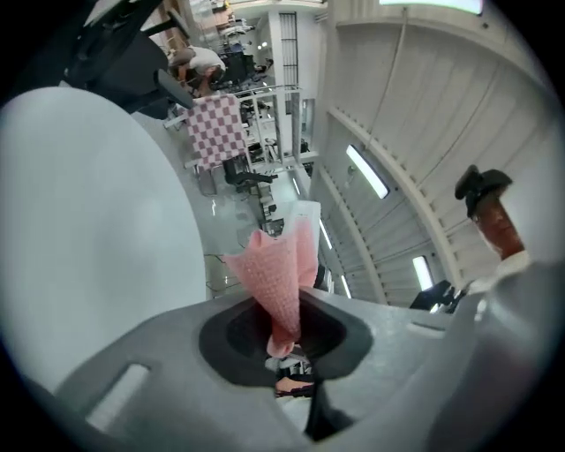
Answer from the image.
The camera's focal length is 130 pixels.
what is distance of point column 228, row 237 to the camera
Round it.
=> 214 cm, roughly.
Give me the range from the camera to point column 380, row 244. Round it.
=> Approximately 248 cm.
Give the depth of point column 387, row 266 relative to the camera. Round it.
=> Roughly 236 cm from the viewpoint.
what is distance between point column 322, row 103 and point column 228, row 237
Round it.
=> The distance is about 356 cm.
